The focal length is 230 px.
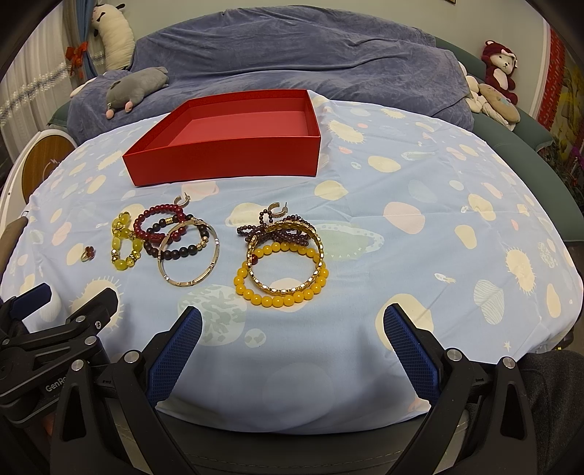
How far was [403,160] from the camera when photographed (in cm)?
28.4

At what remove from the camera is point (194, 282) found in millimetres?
161

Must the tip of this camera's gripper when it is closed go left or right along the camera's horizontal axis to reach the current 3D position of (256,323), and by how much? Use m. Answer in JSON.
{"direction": "left", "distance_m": 0.026}

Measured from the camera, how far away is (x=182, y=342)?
8.7 cm

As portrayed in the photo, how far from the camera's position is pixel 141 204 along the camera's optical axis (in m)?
0.22

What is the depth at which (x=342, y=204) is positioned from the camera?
0.22m

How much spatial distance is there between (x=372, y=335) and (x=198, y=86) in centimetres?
124.8

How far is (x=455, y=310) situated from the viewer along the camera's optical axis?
0.14m

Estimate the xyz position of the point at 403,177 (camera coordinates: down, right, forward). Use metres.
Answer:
(-0.087, 0.141, 0.256)

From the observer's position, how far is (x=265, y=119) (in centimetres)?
36.1

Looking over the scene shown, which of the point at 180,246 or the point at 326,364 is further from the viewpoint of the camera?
the point at 180,246

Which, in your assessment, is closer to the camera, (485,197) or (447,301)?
(447,301)

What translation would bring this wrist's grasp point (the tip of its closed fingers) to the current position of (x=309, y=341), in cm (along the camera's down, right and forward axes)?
(2.5, 0.9, 0.7)

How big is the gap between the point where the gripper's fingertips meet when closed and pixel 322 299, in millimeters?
33

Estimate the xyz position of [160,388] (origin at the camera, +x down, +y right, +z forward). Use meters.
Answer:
(0.053, -0.049, 0.061)

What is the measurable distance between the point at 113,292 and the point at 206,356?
81 millimetres

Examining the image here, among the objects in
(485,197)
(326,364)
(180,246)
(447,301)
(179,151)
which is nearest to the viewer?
(326,364)

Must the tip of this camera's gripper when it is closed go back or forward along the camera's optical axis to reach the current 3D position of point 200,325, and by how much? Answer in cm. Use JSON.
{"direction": "back", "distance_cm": 1.8}

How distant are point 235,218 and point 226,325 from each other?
10.2 centimetres

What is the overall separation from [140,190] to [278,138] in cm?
18.6

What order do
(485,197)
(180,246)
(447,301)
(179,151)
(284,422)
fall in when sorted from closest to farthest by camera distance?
(284,422), (447,301), (180,246), (179,151), (485,197)

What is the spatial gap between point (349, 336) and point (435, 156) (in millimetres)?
338

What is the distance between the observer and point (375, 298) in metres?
0.15

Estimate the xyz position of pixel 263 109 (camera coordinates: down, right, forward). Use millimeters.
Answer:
(-266, -58, 385)

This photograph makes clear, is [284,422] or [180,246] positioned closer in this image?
[284,422]

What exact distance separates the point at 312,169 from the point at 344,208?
0.06 metres

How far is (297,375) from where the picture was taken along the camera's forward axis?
122mm
